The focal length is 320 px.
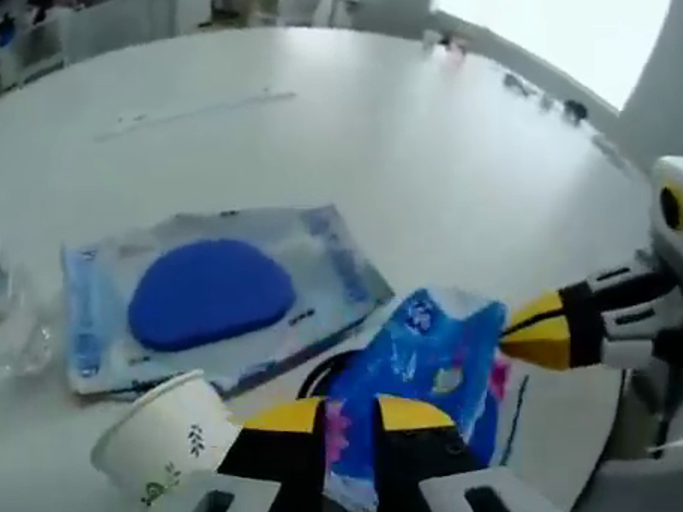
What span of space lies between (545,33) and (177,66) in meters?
2.262

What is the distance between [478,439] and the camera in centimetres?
14.0

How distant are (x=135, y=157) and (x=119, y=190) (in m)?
0.057

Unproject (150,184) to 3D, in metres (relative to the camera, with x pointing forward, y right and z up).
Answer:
(0.258, -0.181, 0.069)

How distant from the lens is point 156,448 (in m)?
0.085

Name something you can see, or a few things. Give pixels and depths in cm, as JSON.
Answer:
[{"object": "tipped paper cup", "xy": [165, 437], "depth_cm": 8.9}, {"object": "crinkly blue tissue pack", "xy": [427, 375], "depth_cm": 15.3}, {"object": "white table", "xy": [427, 165], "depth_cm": 36.9}]

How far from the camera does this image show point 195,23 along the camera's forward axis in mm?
2055

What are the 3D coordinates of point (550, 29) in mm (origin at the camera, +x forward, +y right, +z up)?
(1377, 1411, 1540)

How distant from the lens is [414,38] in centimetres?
222.5

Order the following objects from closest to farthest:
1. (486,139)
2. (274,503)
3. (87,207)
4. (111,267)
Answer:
(274,503) → (111,267) → (87,207) → (486,139)

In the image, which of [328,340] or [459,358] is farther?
[328,340]

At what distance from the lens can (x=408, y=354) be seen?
16.1 centimetres

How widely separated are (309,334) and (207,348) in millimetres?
63

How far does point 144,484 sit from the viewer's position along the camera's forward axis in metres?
0.078

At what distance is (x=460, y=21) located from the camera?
1.855 meters

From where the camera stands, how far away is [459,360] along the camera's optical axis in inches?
6.20

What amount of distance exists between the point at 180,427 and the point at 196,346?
0.080m
